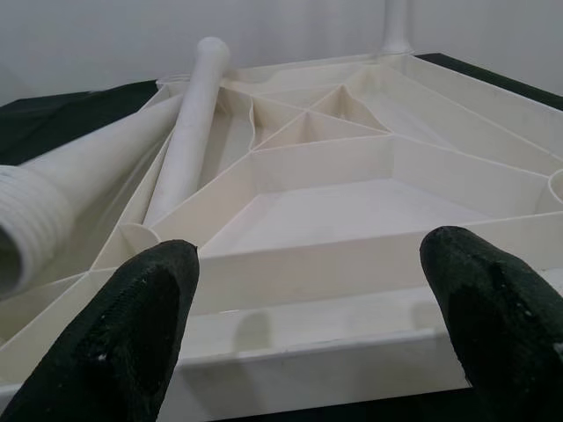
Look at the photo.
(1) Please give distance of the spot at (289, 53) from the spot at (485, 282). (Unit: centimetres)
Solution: 62.5 cm.
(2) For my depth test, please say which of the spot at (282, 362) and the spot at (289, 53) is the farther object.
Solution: The spot at (289, 53).
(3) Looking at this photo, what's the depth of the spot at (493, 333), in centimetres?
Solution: 7.0 cm.
